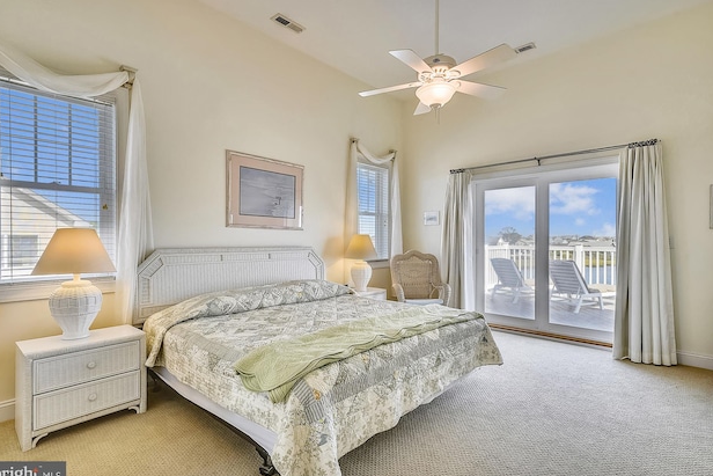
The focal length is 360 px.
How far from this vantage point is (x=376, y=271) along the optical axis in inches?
208

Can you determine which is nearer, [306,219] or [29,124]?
[29,124]

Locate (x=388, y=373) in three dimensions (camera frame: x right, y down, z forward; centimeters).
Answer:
(18, 77, 203)

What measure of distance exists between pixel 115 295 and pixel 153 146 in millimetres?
1284

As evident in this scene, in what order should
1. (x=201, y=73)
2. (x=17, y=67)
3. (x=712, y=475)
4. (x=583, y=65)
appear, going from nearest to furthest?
(x=712, y=475), (x=17, y=67), (x=201, y=73), (x=583, y=65)

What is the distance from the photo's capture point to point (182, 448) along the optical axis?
209cm

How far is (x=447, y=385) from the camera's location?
8.29ft

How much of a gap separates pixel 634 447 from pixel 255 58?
4483 mm

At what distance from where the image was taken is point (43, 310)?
255cm

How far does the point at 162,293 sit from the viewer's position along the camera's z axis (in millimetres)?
3026

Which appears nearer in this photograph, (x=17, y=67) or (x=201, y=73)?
(x=17, y=67)

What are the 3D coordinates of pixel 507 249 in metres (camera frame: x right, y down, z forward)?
(2.02, 0.16, 4.78)

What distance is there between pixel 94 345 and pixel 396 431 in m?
2.01

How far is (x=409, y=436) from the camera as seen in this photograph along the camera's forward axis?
2210 mm

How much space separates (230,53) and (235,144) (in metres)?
0.89

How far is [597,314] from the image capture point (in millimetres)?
4147

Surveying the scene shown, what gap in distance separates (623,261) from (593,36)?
2.45m

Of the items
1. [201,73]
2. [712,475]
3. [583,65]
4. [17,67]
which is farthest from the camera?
[583,65]

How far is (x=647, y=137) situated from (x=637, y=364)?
7.55ft

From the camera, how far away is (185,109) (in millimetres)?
3289

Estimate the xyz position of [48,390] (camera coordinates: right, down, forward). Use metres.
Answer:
(-1.85, 0.91, 2.13)

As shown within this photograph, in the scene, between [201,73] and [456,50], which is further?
[456,50]

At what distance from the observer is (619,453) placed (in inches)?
80.3
